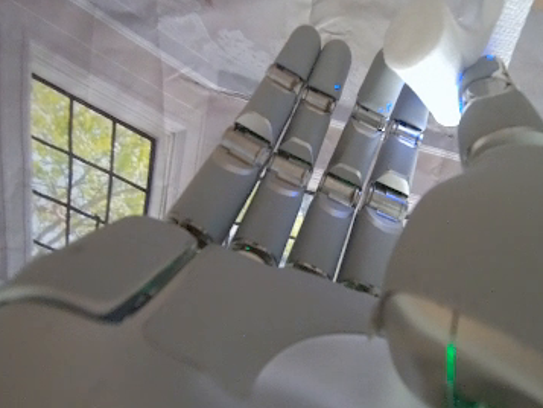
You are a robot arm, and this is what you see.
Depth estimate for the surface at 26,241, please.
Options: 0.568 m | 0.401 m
0.568 m
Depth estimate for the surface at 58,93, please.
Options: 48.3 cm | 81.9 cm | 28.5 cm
48.3 cm
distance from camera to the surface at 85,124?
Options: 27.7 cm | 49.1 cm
49.1 cm
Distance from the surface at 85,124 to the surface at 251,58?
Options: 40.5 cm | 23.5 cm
23.5 cm
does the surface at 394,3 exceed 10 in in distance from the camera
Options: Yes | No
Yes
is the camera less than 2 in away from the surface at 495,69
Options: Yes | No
No
